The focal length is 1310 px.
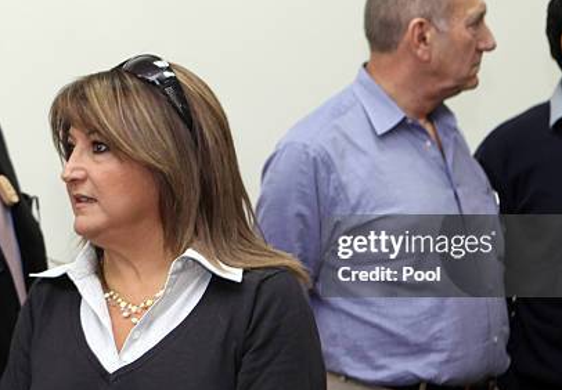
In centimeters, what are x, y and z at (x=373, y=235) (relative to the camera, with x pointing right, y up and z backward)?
(21, -9, -307)

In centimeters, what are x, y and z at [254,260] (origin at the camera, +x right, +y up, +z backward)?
(-4, -11, -211)

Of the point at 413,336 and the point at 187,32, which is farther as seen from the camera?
the point at 187,32

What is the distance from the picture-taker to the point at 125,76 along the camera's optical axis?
6.92ft

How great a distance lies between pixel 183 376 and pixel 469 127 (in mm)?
2433

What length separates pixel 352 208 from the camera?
307 centimetres

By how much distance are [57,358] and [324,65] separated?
80.5 inches

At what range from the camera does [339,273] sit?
3.08m

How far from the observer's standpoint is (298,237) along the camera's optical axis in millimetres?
3049

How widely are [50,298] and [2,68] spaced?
1.43 m

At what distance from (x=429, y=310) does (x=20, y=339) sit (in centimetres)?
120

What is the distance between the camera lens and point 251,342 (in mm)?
2013

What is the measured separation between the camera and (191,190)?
6.94 ft

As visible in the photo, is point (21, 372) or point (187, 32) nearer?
point (21, 372)

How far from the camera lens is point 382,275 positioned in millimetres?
3059

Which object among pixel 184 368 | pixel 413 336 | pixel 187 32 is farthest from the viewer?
pixel 187 32

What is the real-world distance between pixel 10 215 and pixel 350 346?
2.76 feet

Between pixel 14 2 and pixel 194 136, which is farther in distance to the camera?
pixel 14 2

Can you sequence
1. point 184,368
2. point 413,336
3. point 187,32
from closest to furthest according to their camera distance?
point 184,368
point 413,336
point 187,32

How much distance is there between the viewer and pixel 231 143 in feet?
7.12

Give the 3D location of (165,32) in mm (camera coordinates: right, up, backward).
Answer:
(-324, 456, -3663)

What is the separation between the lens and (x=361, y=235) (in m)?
3.07

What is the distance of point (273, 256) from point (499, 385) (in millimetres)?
1516
